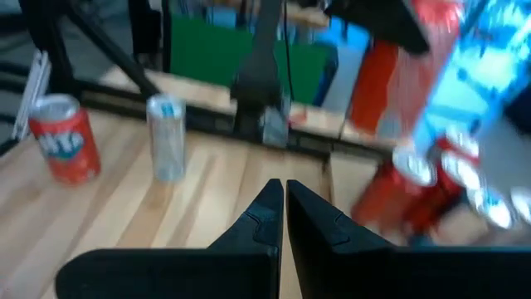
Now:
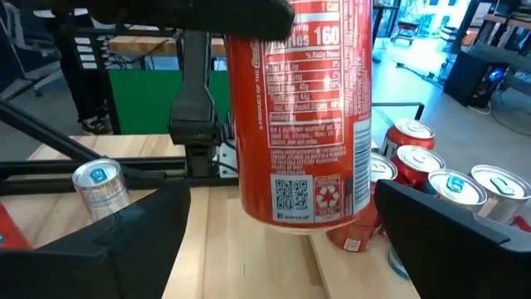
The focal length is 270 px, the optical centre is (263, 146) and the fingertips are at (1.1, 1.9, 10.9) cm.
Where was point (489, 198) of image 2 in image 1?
[521, 225]
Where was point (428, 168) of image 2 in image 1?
[468, 184]
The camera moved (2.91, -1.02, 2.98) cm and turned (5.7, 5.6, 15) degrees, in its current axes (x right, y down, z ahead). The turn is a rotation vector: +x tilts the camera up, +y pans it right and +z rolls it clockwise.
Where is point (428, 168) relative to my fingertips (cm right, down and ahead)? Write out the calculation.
In image 1: (468, 184)
Lens distortion: small
With the camera's turn undone = (468, 184) rotated by (-5.7, -5.6, -15) degrees = (437, 160)
Disparity in x = 437 - 428 = 9 px, too small to triangulate
Estimated depth ≈ 30.3 cm
Right of the camera ≈ 18.7 cm
Down from the camera ≈ 2.4 cm
Offset = (right, down, depth) - fingertips = (18.7, 2.4, 30.3) - (1.1, 1.9, 10.9) = (17.6, 0.5, 19.4) cm
If I closed now, would that point be between the fingertips? no
